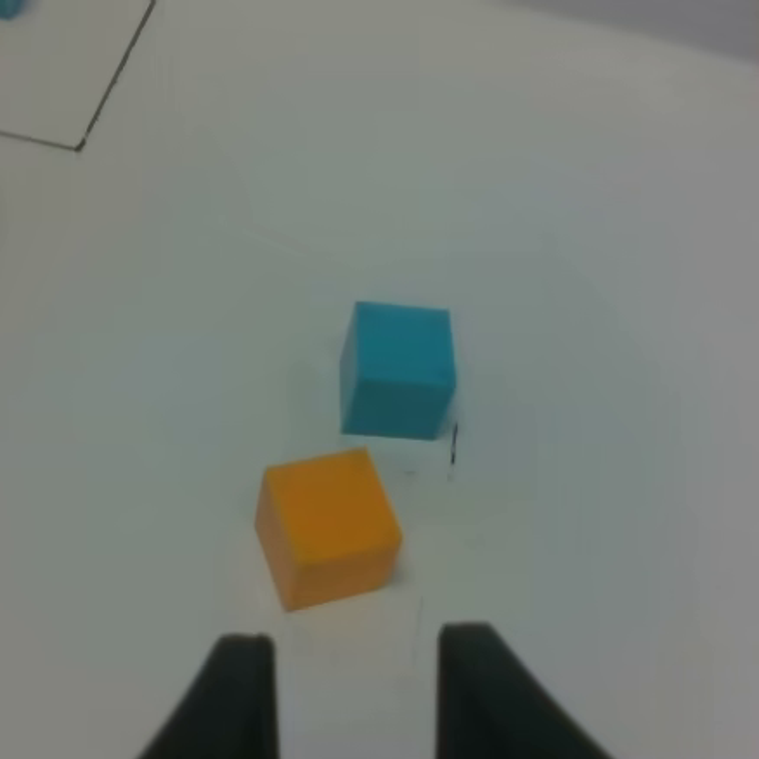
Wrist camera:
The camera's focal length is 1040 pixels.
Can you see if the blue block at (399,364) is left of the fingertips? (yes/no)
No
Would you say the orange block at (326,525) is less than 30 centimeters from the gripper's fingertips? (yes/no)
Yes
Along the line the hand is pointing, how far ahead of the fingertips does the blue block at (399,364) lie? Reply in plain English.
Estimated 29.4 centimeters.
